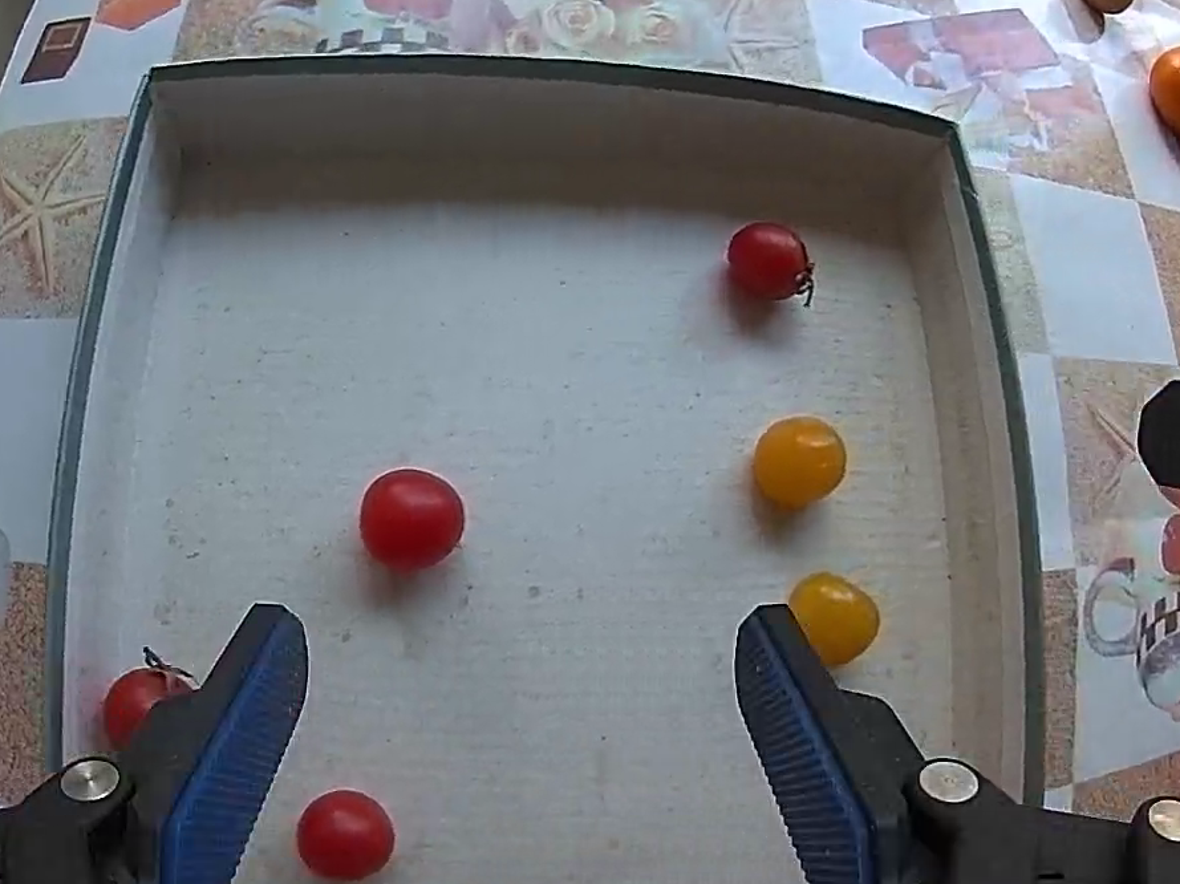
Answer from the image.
(1) The red cherry tomato at [413, 519] to the yellow tomato at [795, 465], how far?
Solution: 84 mm
(2) From the camera's point of view, which is nearer: the red cherry tomato at [413, 519] or the white tray at [376, 268]?
Solution: the red cherry tomato
(3) Give me the width of the red cherry tomato at [413, 519], please.
Solution: 21 mm
